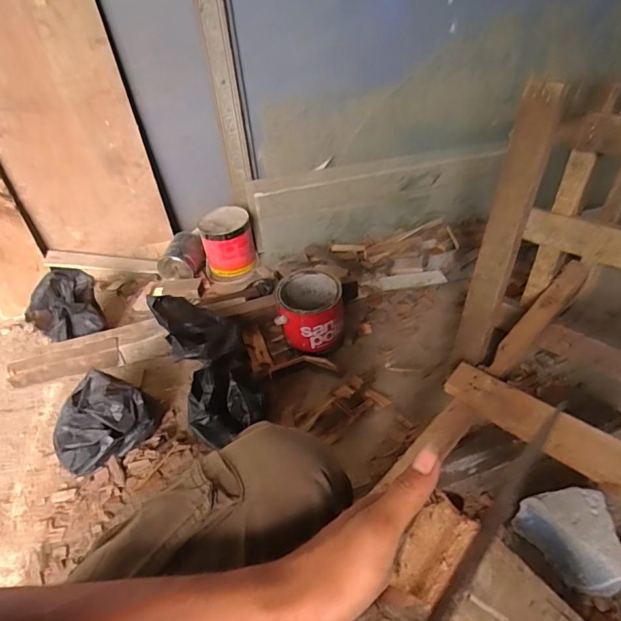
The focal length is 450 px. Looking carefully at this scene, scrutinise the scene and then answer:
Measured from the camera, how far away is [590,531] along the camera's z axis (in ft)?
2.157

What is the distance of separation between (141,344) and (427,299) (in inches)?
29.06

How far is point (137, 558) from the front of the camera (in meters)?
0.301

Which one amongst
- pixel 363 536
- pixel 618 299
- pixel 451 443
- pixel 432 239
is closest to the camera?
pixel 363 536

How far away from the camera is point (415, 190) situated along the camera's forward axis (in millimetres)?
1458

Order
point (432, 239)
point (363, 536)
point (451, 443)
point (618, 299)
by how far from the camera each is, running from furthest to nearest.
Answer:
1. point (432, 239)
2. point (618, 299)
3. point (451, 443)
4. point (363, 536)

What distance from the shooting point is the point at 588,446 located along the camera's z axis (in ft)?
2.055

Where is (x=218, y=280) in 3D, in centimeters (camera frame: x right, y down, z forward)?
(-28.5, -9.4, 139.7)

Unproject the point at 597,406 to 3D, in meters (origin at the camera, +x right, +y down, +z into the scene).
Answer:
(0.549, 0.184, 0.867)

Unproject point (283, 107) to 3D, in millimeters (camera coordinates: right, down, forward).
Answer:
(-83, -618, 1381)

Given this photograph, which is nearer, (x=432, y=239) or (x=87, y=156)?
(x=87, y=156)

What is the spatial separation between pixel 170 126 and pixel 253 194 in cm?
30.1

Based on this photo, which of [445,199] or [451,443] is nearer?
[451,443]

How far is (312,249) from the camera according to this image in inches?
54.33

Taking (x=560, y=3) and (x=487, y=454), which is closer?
(x=487, y=454)

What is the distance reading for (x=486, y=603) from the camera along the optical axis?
0.977 ft

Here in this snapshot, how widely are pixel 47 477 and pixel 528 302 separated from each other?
3.270ft

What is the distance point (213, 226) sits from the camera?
130.0 centimetres

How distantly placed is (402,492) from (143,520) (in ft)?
0.609

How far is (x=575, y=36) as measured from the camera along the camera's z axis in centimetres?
139.9

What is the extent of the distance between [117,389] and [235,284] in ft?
1.701

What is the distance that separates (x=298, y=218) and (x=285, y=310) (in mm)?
508

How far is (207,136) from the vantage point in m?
1.331
